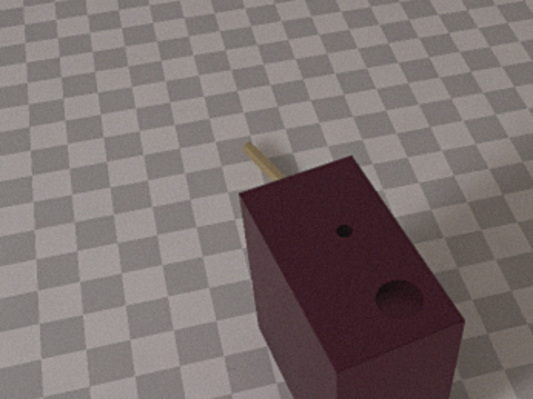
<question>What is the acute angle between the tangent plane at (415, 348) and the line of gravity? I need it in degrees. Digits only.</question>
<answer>1</answer>
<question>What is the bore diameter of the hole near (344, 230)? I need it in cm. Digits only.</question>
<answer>0.5</answer>
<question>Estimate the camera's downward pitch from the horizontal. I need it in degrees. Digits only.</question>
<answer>47</answer>
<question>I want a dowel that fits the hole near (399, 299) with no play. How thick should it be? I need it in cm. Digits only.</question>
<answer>1.4</answer>
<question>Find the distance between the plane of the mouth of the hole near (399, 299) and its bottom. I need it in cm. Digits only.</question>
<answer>0.4</answer>
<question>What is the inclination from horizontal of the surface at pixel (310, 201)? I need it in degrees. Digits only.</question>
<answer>0</answer>
